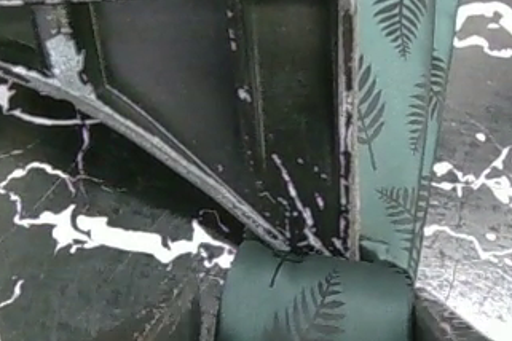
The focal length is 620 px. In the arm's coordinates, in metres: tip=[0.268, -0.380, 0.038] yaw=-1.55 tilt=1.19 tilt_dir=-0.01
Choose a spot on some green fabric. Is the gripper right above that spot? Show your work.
Green fabric: at (315, 329)
Spot straight below the gripper: (297, 319)
Offset right in the picture: about 0.002 m
Offset up in the picture: about -0.008 m
Picture right, in the arm's axes = (cos(yaw), sin(yaw)) = (cos(-1.55), sin(-1.55)) = (0.021, -1.000)
Picture up, in the arm's axes = (-sin(yaw), cos(yaw)) = (1.000, 0.021)
Move = offset right * picture right + offset up * picture up = 0.002 * (0.021, -1.000) + (-0.008) * (1.000, 0.021) = (-0.008, -0.002) m
Target = tip + move = (0.268, -0.380) + (-0.008, -0.002) = (0.260, -0.382) m
Distance to move = sqrt((-0.008)^2 + (-0.002)^2) = 0.008 m
Lined up (within 0.02 m)? 0.008 < 0.02, so yes
